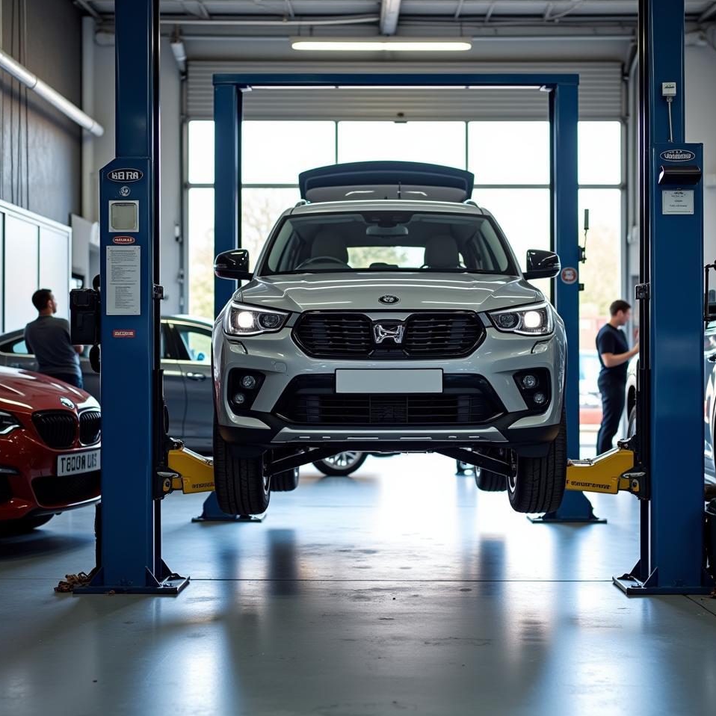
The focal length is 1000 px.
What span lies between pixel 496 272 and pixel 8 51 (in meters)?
9.66

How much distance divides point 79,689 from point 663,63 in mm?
3705

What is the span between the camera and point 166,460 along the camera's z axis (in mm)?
4782

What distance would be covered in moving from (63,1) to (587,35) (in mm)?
8048

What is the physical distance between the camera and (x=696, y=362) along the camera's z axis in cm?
469

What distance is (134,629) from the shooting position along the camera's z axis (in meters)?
4.00

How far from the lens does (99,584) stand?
4.70 metres

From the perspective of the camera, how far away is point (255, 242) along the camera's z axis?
53.9ft

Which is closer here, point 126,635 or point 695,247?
point 126,635

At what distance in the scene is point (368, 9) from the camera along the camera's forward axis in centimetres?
1545

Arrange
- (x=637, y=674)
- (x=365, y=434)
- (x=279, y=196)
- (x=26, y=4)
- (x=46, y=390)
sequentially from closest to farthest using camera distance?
(x=637, y=674) < (x=365, y=434) < (x=46, y=390) < (x=26, y=4) < (x=279, y=196)

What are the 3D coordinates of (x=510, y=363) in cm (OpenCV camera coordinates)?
(64, 2, 417)

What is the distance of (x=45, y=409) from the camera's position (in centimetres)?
558

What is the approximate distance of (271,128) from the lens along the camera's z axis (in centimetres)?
1633

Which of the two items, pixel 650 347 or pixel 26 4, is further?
pixel 26 4

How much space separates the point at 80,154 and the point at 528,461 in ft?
41.7

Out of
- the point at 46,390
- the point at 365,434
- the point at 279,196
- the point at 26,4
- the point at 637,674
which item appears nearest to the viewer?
the point at 637,674

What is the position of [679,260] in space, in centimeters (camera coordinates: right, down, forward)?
(152, -46, 471)

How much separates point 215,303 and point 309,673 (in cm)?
379

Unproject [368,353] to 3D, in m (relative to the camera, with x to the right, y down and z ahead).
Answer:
(0.04, -0.02, 4.23)

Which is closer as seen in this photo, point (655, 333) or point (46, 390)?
point (655, 333)

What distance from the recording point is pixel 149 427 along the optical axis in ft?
15.4

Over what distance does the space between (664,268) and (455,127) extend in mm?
11963
